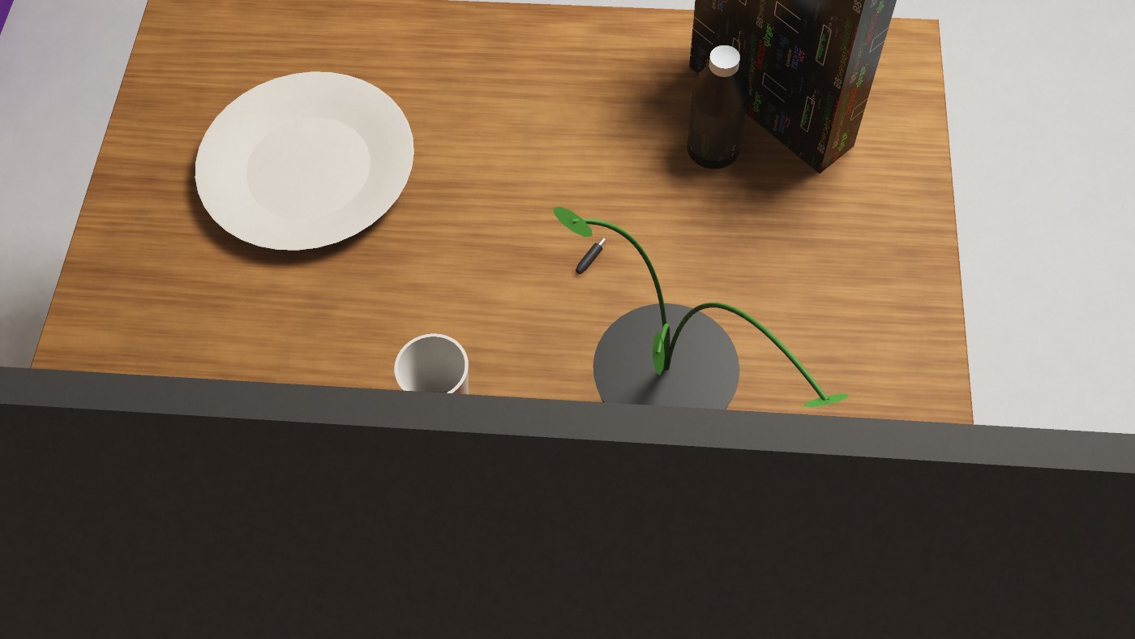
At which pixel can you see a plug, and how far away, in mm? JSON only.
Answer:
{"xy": [590, 256], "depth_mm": 1288}

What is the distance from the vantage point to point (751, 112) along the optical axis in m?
1.374

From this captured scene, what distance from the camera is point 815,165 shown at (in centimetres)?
133.8

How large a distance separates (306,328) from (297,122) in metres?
0.266

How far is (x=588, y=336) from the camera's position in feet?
4.116

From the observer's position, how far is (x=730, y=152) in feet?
4.361

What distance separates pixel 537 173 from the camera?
1.354 metres

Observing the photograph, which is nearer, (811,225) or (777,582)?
(777,582)

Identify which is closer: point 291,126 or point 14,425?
point 14,425

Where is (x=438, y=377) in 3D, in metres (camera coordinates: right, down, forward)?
(-0.127, 0.057, 1.203)

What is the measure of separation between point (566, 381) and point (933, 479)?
661mm

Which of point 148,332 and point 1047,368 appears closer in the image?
point 148,332

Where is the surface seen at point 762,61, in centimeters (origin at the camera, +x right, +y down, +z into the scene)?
(20.6, -27.2, 129.4)

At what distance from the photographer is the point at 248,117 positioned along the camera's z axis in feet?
4.545

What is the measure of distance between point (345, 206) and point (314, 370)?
0.197 m

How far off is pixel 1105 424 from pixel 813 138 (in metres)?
0.870

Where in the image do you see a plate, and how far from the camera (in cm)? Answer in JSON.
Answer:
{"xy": [304, 160], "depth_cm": 136.6}

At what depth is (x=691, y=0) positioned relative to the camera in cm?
230.8

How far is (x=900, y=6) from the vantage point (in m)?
2.286
